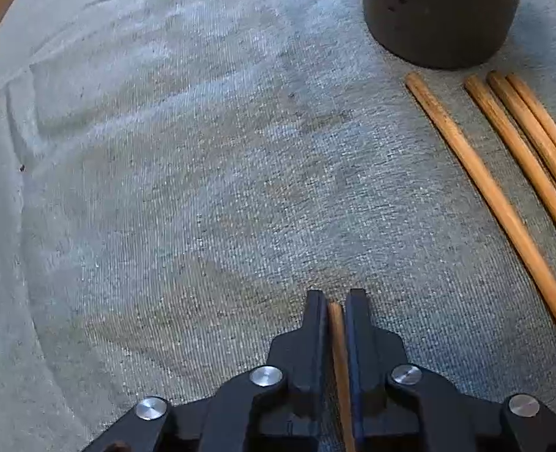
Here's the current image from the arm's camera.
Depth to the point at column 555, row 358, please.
roughly 10.1 cm

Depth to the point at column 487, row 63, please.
roughly 14.4 cm

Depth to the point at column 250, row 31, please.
roughly 18.1 cm

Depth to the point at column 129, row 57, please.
roughly 19.9 cm

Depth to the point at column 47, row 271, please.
roughly 16.3 cm

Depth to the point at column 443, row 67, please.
roughly 14.6 cm

